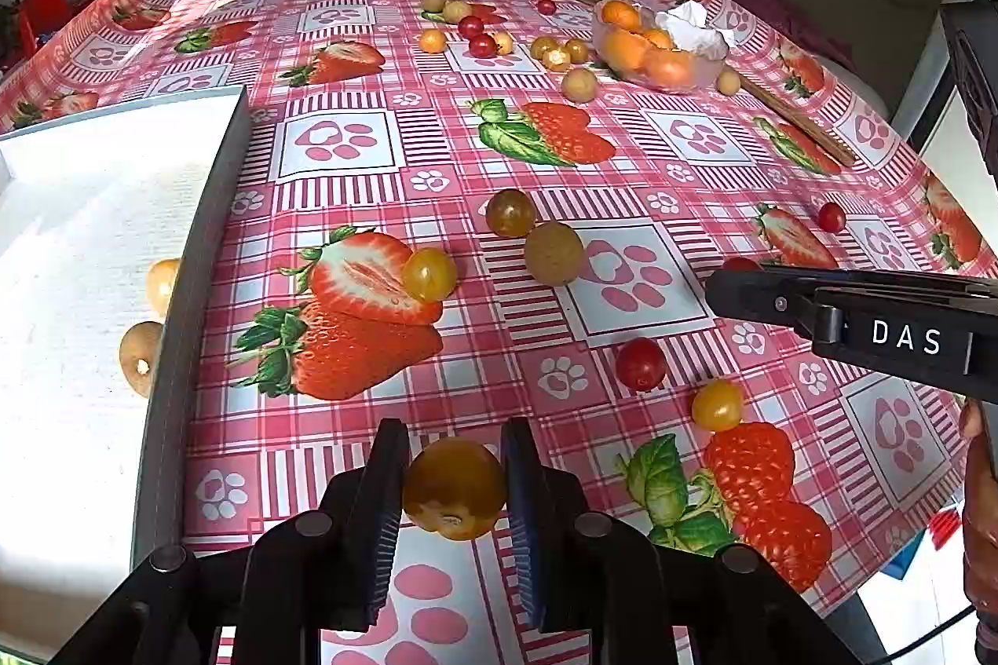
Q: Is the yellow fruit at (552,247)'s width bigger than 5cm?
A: no
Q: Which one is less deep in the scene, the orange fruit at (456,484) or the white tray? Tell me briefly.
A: Going with the orange fruit.
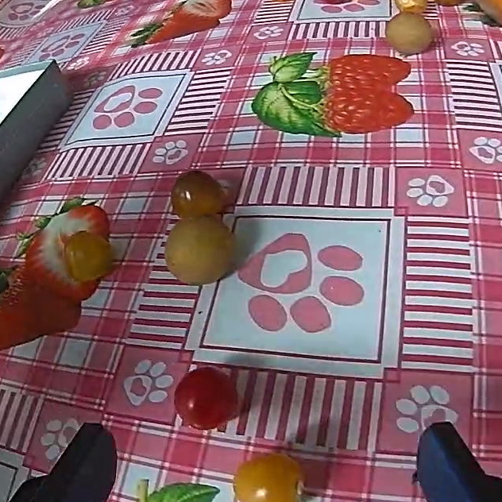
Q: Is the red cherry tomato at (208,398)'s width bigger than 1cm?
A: yes
